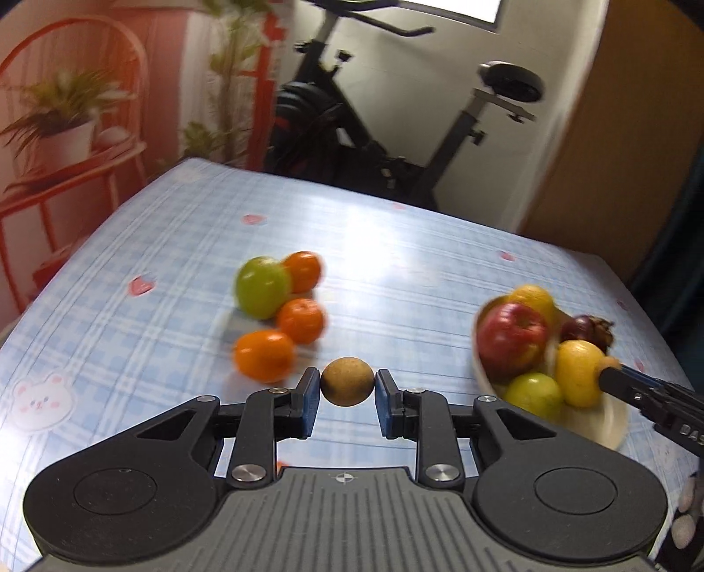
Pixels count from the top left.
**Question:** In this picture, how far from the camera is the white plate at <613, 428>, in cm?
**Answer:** ~22 cm

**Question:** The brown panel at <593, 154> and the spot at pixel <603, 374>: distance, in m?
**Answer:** ~0.57 m

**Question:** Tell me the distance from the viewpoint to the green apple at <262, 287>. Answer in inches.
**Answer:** ~9 in

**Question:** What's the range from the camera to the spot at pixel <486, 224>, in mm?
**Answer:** ~1267 mm

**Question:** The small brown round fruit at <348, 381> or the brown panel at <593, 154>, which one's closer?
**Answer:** the small brown round fruit

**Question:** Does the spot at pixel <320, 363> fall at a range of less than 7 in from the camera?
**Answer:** no

